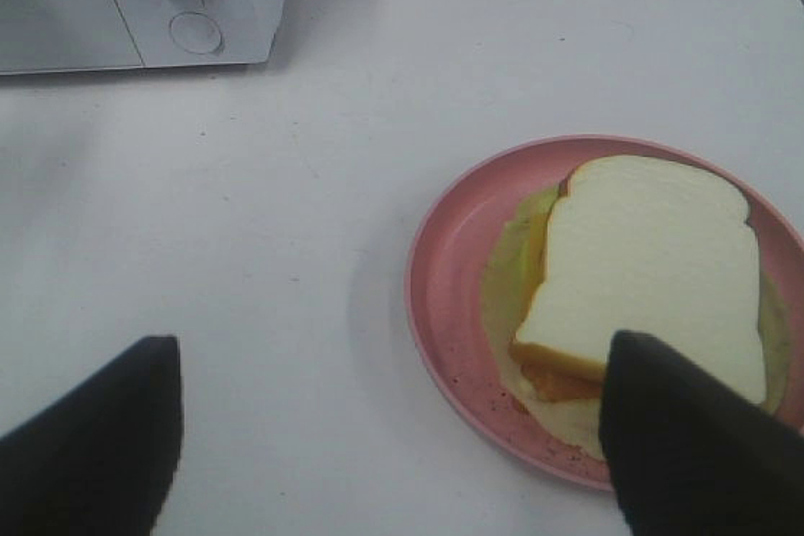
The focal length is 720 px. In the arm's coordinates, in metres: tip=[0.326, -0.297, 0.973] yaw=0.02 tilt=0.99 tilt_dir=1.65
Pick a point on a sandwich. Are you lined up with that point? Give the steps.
Sandwich: pixel (651, 268)
Going straight down, the gripper lands: below the picture
Gap right in the picture ≈ 0.116 m
Gap up in the picture ≈ 0.130 m
Picture right, in the arm's axes = (cos(yaw), sin(yaw)) = (cos(0.02), sin(0.02)) = (1.000, 0.020)
Picture up, in the arm's axes = (-sin(yaw), cos(yaw)) = (-0.020, 1.000)
Move = gap right × picture right + gap up × picture up = 0.116 × (1.000, 0.020) + 0.130 × (-0.020, 1.000) = (0.113, 0.132) m
New position = tip + move = (0.326, -0.297) + (0.113, 0.132) = (0.439, -0.165) m
Distance to move = √(0.113² + 0.132²) = 0.174 m
Lined up (within 0.02 m)? 0.174 ≥ 0.02, so no
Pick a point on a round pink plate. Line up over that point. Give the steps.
Round pink plate: pixel (438, 257)
Going straight down, the gripper lands: below the picture
Gap right in the picture ≈ 0.014 m
Gap up in the picture ≈ 0.167 m
Picture right, in the arm's axes = (cos(yaw), sin(yaw)) = (cos(0.02), sin(0.02)) = (1.000, 0.020)
Picture up, in the arm's axes = (-sin(yaw), cos(yaw)) = (-0.020, 1.000)
Move = gap right × picture right + gap up × picture up = 0.014 × (1.000, 0.020) + 0.167 × (-0.020, 1.000) = (0.011, 0.167) m
New position = tip + move = (0.326, -0.297) + (0.011, 0.167) = (0.337, -0.130) m
Distance to move = √(0.011² + 0.167²) = 0.167 m
Lined up already (within 0.02 m)? 0.167 ≥ 0.02, so no
